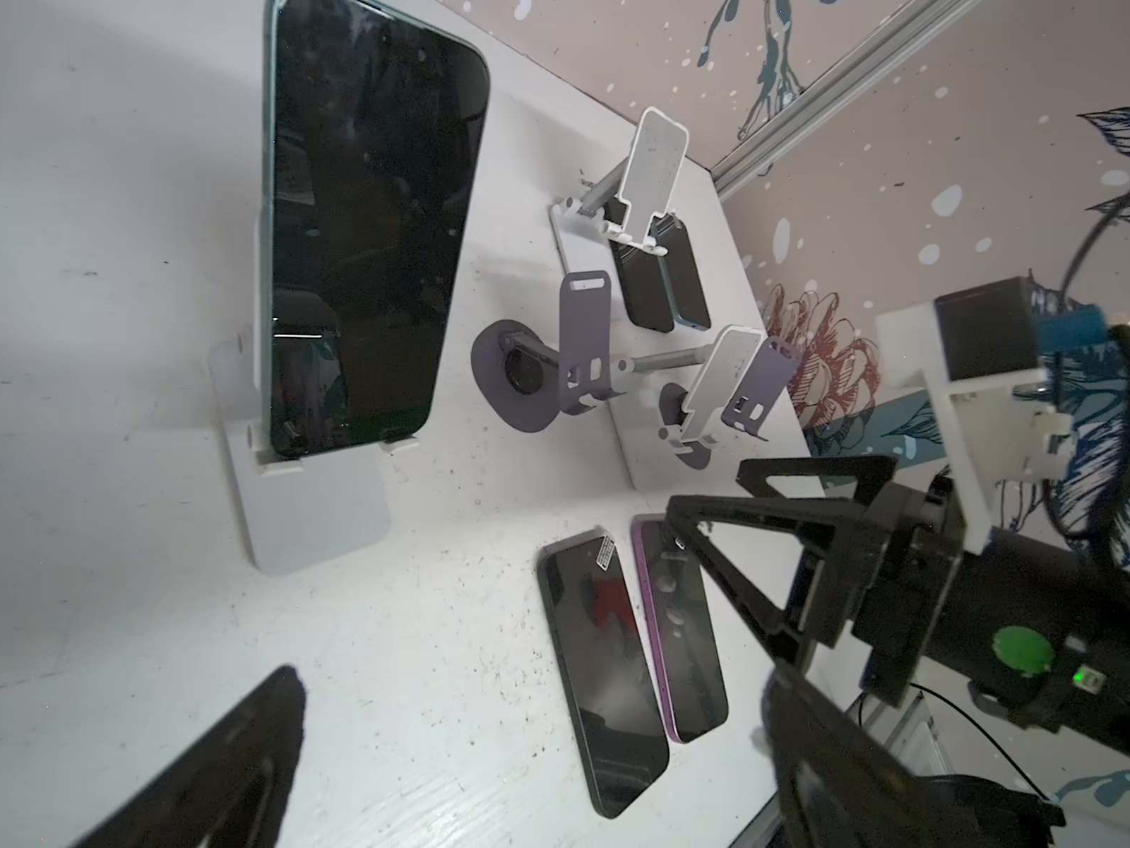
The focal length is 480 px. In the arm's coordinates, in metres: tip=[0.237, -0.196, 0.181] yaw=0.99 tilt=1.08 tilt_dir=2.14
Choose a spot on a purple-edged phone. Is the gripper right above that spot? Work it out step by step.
Purple-edged phone: at (691, 684)
Where the gripper would land: (295, 683)
Error right in the picture ≈ 0.281 m
Error up in the picture ≈ -0.006 m
Picture right, in the arm's axes = (cos(yaw), sin(yaw)) = (cos(0.99), sin(0.99)) = (0.549, 0.836)
Picture up, in the arm's axes = (-sin(yaw), cos(yaw)) = (-0.836, 0.549)
Move = error right × picture right + error up × picture up = 0.281 × (0.549, 0.836) + (-0.006) × (-0.836, 0.549) = (0.159, 0.232) m
New position = tip + move = (0.237, -0.196) + (0.159, 0.232) = (0.396, 0.036) m
Distance to move = √(0.159² + 0.232²) = 0.281 m
Lined up (within 0.02 m)? 0.281 ≥ 0.02, so no
